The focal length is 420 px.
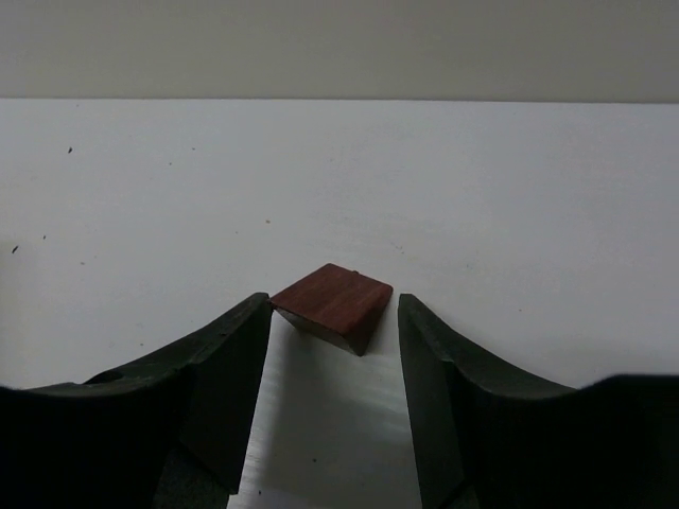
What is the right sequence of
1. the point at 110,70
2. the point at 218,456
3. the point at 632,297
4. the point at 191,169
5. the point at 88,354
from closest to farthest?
the point at 218,456 → the point at 632,297 → the point at 88,354 → the point at 191,169 → the point at 110,70

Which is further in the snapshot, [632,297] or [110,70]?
[110,70]

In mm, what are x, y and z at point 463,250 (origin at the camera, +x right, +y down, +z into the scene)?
(43, 0, 157)

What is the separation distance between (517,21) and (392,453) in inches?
6.21

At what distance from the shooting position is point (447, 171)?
17.5 centimetres

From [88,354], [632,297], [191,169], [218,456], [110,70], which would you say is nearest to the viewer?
[218,456]

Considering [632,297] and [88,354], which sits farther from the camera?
[88,354]

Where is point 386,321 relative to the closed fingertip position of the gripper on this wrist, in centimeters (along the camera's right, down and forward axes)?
(1.9, 0.6, 0.2)

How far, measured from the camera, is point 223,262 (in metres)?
0.178

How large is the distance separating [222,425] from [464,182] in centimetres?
12.7

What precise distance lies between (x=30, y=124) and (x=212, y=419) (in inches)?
10.53

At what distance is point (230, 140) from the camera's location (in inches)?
8.33

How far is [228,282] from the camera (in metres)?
0.173

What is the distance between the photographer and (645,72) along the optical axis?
0.524 feet

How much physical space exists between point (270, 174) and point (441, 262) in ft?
0.299

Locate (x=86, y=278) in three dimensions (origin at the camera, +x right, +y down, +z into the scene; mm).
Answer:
(-122, 12, 191)

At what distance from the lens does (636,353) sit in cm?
12.9

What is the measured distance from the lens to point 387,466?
12.9 centimetres

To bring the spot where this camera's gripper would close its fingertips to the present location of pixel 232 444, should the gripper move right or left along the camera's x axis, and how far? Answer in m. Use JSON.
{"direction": "left", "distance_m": 0.023}

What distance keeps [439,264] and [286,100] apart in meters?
0.122

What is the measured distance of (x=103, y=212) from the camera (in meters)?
0.208

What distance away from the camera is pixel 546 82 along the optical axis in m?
0.174

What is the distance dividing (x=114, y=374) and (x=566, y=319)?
0.430ft

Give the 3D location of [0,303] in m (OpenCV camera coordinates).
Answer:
(-0.166, 0.025, 0.196)

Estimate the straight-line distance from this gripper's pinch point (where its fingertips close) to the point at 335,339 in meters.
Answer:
0.014

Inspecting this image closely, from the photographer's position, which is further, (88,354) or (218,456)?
(88,354)

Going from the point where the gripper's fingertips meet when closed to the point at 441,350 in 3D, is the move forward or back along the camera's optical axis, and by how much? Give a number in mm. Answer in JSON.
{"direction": "back", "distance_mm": 56}
